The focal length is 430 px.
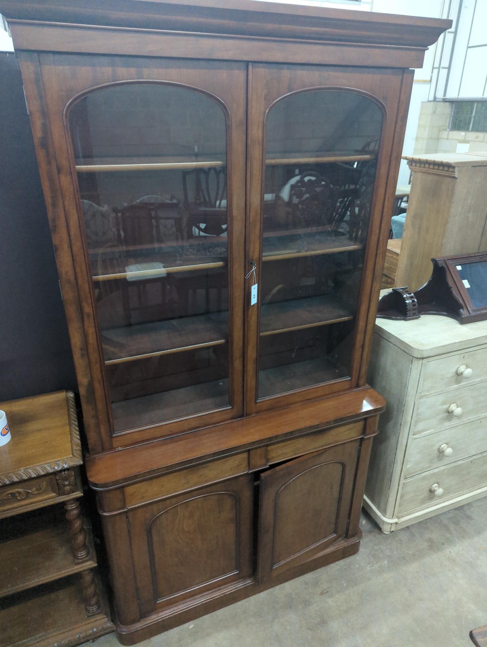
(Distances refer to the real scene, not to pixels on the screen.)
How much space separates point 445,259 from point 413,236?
1.11 ft

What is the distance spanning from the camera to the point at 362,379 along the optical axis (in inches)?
60.4

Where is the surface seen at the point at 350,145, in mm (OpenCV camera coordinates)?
(308, -511, 1227)

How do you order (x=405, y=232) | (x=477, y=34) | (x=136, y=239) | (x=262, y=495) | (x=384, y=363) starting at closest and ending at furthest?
(x=136, y=239)
(x=262, y=495)
(x=384, y=363)
(x=405, y=232)
(x=477, y=34)

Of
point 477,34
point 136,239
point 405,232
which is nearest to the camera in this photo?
point 136,239

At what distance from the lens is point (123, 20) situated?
2.81ft

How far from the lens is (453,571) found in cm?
169

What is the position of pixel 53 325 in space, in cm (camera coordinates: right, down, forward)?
(-63, 1, 141)

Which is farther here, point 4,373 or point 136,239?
point 4,373

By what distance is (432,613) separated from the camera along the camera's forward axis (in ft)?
5.05

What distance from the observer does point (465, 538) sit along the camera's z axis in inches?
72.0

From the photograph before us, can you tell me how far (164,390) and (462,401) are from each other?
45.8 inches

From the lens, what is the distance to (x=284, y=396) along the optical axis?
55.7 inches

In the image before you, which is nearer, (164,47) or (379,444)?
(164,47)

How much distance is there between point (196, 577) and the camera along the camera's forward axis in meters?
1.47

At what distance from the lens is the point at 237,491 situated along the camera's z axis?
139 centimetres

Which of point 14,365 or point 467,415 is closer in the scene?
point 14,365

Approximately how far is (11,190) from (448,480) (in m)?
1.99

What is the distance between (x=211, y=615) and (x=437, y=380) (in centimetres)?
118

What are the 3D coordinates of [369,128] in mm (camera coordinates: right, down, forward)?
(356, -550, 1206)

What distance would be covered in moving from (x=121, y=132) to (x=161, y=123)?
101 millimetres

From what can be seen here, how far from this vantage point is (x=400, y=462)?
66.2 inches

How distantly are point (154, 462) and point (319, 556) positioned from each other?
88cm
